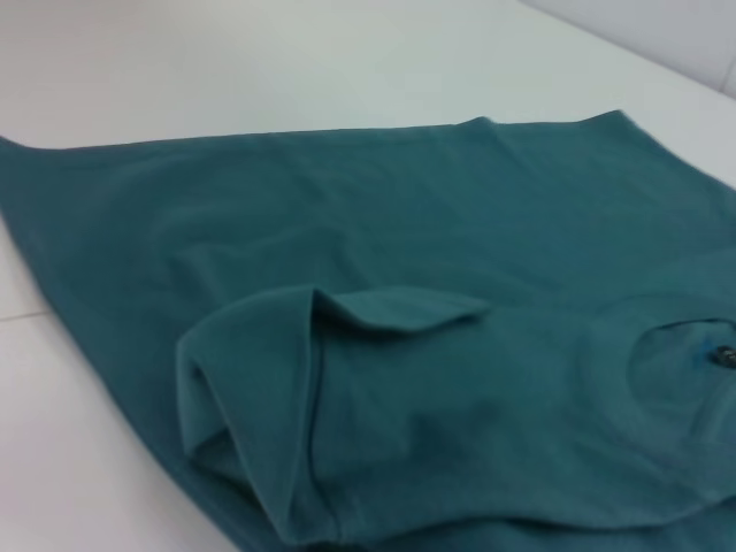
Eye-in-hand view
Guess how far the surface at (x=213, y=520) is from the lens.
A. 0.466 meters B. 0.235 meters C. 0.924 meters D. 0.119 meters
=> B.
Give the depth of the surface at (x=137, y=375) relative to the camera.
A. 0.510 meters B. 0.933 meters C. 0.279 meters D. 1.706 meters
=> C.
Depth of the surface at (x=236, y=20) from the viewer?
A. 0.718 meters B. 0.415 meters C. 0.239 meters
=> A.
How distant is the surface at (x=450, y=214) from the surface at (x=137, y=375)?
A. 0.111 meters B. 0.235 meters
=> B.
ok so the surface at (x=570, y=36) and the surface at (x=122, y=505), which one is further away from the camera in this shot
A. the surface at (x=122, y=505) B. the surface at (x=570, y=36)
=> B.
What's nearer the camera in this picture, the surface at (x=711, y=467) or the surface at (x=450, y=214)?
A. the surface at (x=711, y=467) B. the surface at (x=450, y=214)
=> A.
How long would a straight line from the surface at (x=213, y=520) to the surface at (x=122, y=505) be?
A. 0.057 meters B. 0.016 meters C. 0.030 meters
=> C.
